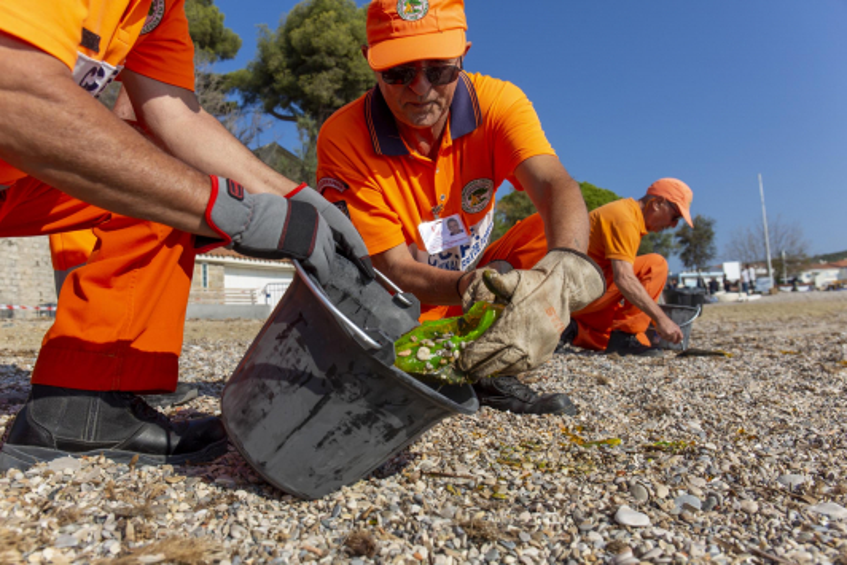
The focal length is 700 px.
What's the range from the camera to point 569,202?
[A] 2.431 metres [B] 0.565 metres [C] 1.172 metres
C
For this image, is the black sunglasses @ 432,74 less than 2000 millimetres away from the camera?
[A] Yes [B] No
A
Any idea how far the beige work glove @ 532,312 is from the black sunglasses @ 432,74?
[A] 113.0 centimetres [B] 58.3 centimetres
B
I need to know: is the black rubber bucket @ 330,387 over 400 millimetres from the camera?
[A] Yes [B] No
A
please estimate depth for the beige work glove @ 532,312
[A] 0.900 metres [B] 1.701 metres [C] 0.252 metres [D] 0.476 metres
A
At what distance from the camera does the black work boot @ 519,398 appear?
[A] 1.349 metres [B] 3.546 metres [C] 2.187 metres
A
